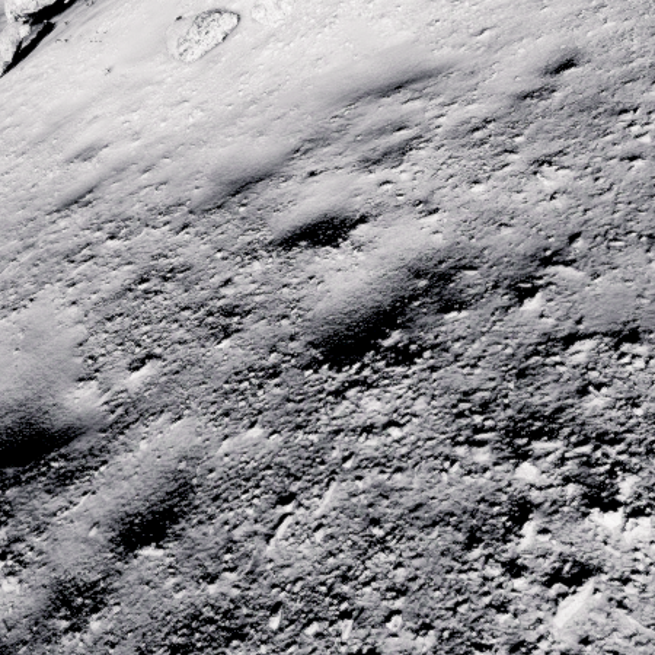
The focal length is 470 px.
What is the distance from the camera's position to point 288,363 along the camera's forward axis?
2.58 meters

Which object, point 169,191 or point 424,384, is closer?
point 424,384

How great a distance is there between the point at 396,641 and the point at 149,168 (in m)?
4.80

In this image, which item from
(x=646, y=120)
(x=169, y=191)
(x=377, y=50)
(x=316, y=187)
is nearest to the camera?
(x=646, y=120)

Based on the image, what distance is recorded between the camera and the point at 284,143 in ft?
13.9

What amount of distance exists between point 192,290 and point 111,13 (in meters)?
7.04

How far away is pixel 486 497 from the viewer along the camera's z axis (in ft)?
5.69

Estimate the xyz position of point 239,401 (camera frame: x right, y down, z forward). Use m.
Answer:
(-0.47, 0.39, 2.53)

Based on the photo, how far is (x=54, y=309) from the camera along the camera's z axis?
12.5 ft

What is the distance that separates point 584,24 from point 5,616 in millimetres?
5452

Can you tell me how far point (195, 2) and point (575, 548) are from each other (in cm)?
781

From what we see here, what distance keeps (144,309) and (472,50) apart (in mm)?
3583

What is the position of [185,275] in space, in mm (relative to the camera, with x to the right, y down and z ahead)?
(-1027, -377, 3468)

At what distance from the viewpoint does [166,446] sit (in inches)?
98.6

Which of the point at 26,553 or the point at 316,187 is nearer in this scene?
the point at 26,553

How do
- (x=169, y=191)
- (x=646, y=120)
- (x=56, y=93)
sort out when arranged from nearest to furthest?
(x=646, y=120) < (x=169, y=191) < (x=56, y=93)

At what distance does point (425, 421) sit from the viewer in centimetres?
204

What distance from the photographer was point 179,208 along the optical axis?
4124mm

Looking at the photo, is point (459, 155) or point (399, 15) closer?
point (459, 155)

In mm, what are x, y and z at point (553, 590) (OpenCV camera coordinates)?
(740, 857, 1478)

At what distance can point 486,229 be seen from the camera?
2.71 m

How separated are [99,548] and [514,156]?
128 inches

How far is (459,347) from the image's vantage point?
223cm
